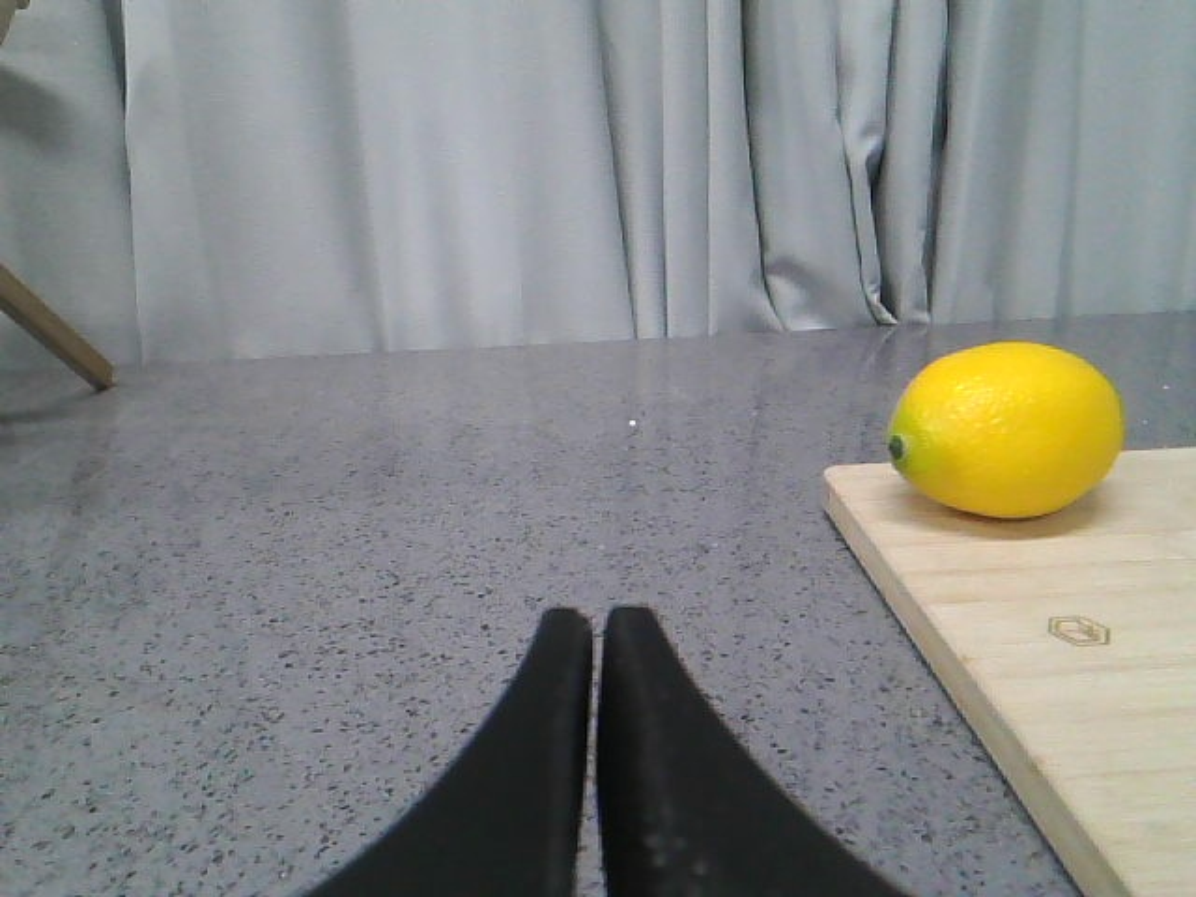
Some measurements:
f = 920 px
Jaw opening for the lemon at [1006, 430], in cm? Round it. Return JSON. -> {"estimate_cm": 8}
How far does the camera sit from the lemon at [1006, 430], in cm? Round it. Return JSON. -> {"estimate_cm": 31}
